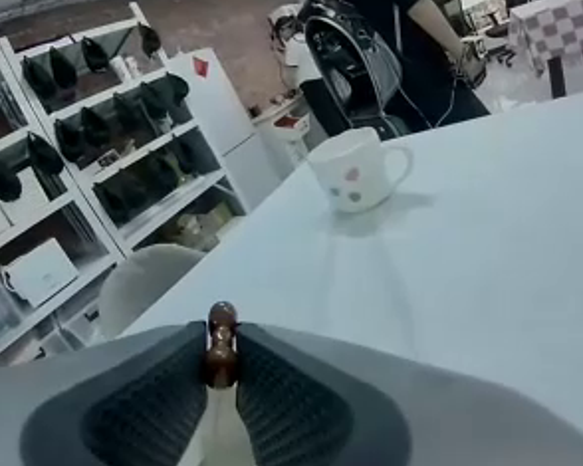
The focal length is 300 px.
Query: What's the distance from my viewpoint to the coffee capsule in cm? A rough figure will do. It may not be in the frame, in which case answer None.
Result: None
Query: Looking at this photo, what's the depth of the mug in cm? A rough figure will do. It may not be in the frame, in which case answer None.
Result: 39 centimeters
